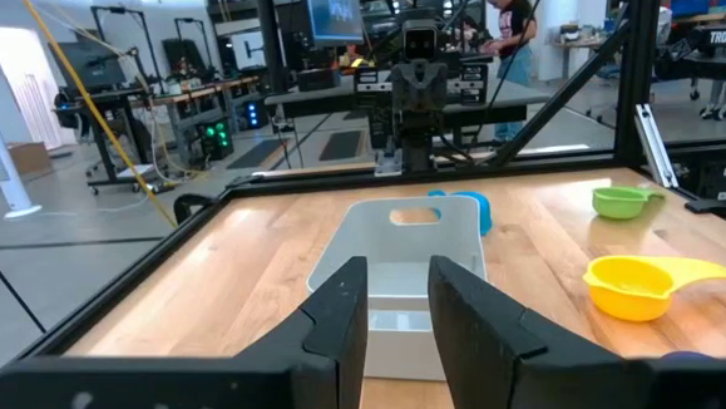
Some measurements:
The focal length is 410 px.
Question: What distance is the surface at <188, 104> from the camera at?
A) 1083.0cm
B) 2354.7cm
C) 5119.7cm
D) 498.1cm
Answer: D)

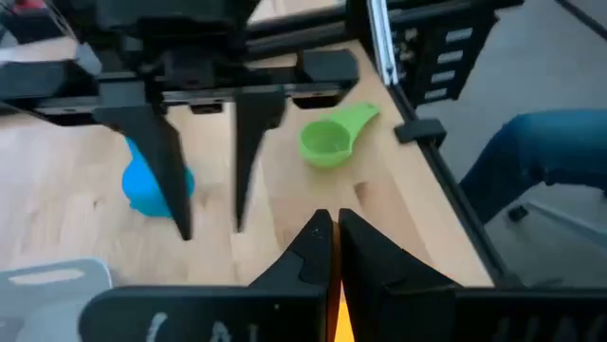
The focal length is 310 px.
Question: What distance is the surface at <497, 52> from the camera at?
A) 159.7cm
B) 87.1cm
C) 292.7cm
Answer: A)

